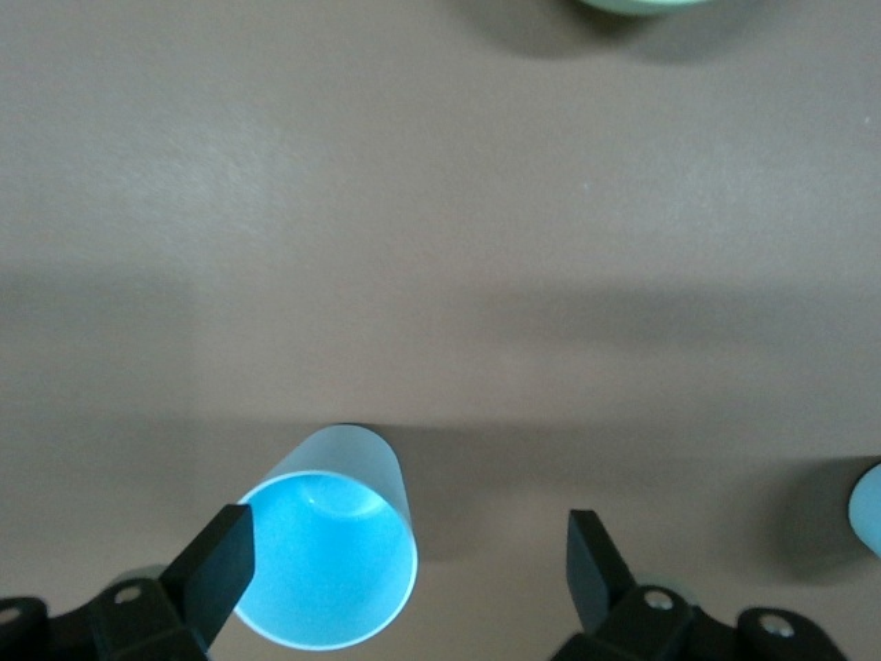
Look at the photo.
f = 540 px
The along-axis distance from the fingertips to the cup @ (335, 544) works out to 0.097 meters.
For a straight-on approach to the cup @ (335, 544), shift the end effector 0.044 meters to the left and 0.050 meters down.
